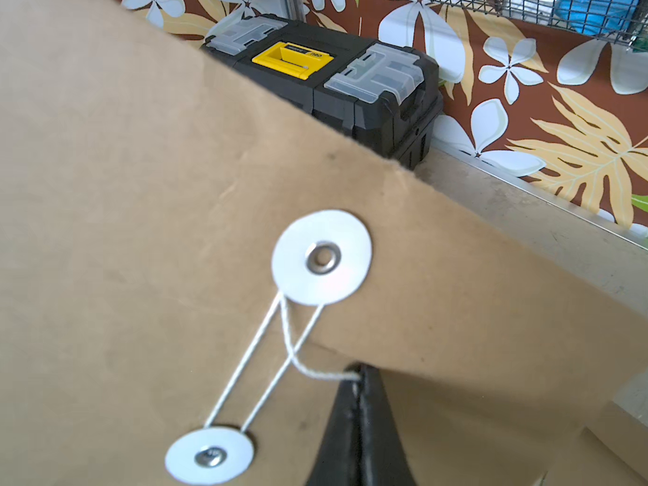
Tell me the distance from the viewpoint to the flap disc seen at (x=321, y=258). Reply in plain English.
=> In camera coordinates, the flap disc seen at (x=321, y=258) has a depth of 7.6 cm.
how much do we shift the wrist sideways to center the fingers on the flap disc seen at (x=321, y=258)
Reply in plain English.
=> The sideways correction needed to align the end effector with the flap disc seen at (x=321, y=258) is 0.9 cm left.
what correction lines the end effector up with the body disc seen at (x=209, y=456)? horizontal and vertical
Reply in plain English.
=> In the plane normal to the approach direction, the tool must move to align with the body disc seen at (x=209, y=456) by 4.2 cm left and 1.0 cm down.
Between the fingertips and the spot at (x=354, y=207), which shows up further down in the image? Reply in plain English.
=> In the image, the fingertips appear further down.
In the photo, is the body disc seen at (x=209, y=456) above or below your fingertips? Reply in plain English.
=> The body disc seen at (x=209, y=456) appears below the fingertips in the photo.
